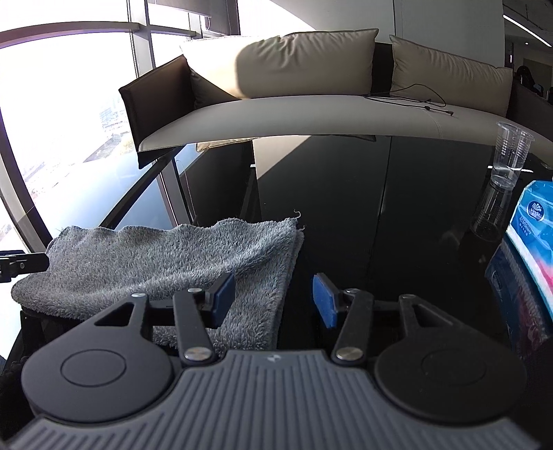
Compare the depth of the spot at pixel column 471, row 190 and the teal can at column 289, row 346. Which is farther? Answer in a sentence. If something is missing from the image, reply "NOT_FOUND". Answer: NOT_FOUND
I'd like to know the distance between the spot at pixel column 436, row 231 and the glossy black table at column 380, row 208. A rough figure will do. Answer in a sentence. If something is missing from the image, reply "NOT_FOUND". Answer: The 3D distance between the spot at pixel column 436, row 231 and the glossy black table at column 380, row 208 comes to 68 millimetres.
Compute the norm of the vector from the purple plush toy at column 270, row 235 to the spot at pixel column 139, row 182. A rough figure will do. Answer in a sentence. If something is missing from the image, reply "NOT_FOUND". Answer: NOT_FOUND
